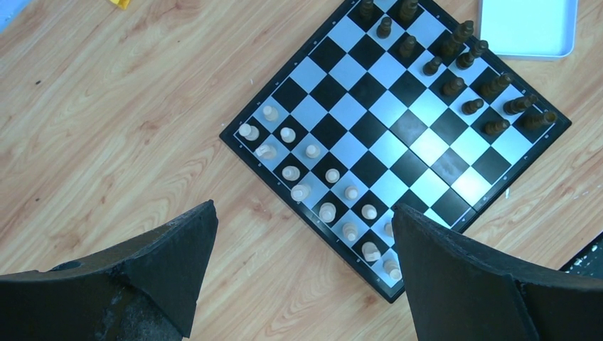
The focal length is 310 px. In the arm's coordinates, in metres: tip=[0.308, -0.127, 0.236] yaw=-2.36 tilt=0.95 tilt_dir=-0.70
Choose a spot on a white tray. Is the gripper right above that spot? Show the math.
White tray: pixel (526, 26)
Spot straight below the gripper: (327, 197)
Gap right in the picture ≈ 0.227 m
Gap up in the picture ≈ 0.197 m
Picture right, in the arm's axes = (cos(yaw), sin(yaw)) = (cos(-2.36), sin(-2.36)) = (-0.710, -0.704)
Picture up, in the arm's axes = (-sin(yaw), cos(yaw)) = (0.704, -0.710)
Move = gap right × picture right + gap up × picture up = 0.227 × (-0.710, -0.704) + 0.197 × (0.704, -0.710) = (-0.022, -0.300) m
Target = tip + move = (0.308, -0.127) + (-0.022, -0.300) = (0.286, -0.427) m
Length of the move = √((-0.022)² + (-0.300)²) = 0.301 m
Lined up (within 0.02 m)? 0.301 ≥ 0.02, so no
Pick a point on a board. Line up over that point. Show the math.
Board: pixel (409, 149)
Spot straight below the gripper: (327, 197)
Gap right in the picture ≈ 0.091 m
Gap up in the picture ≈ 0.055 m
Picture right, in the arm's axes = (cos(yaw), sin(yaw)) = (cos(-2.36), sin(-2.36)) = (-0.710, -0.704)
Picture up, in the arm's axes = (-sin(yaw), cos(yaw)) = (0.704, -0.710)
Move = gap right × picture right + gap up × picture up = 0.091 × (-0.710, -0.704) + 0.055 × (0.704, -0.710) = (-0.026, -0.103) m
Target = tip + move = (0.308, -0.127) + (-0.026, -0.103) = (0.282, -0.230) m
Length of the move = √((-0.026)² + (-0.103)²) = 0.106 m
Lined up before the move (within 0.02 m)? 0.106 ≥ 0.02, so no
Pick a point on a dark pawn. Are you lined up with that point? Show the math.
Dark pawn: pixel (515, 106)
Spot straight below the gripper: (327, 197)
Gap right in the picture ≈ 0.197 m
Gap up in the picture ≈ 0.098 m
Picture right, in the arm's axes = (cos(yaw), sin(yaw)) = (cos(-2.36), sin(-2.36)) = (-0.710, -0.704)
Picture up, in the arm's axes = (-sin(yaw), cos(yaw)) = (0.704, -0.710)
Move = gap right × picture right + gap up × picture up = 0.197 × (-0.710, -0.704) + 0.098 × (0.704, -0.710) = (-0.071, -0.208) m
Target = tip + move = (0.308, -0.127) + (-0.071, -0.208) = (0.237, -0.335) m
Length of the move = √((-0.071)² + (-0.208)²) = 0.220 m
Lined up (within 0.02 m)? 0.220 ≥ 0.02, so no
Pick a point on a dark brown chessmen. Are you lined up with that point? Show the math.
Dark brown chessmen: pixel (493, 88)
Spot straight below the gripper: (327, 197)
Gap right in the picture ≈ 0.176 m
Gap up in the picture ≈ 0.118 m
Picture right, in the arm's axes = (cos(yaw), sin(yaw)) = (cos(-2.36), sin(-2.36)) = (-0.710, -0.704)
Picture up, in the arm's axes = (-sin(yaw), cos(yaw)) = (0.704, -0.710)
Move = gap right × picture right + gap up × picture up = 0.176 × (-0.710, -0.704) + 0.118 × (0.704, -0.710) = (-0.042, -0.208) m
Target = tip + move = (0.308, -0.127) + (-0.042, -0.208) = (0.266, -0.335) m
Length of the move = √((-0.042)² + (-0.208)²) = 0.212 m
Lined up (within 0.02 m)? 0.212 ≥ 0.02, so no
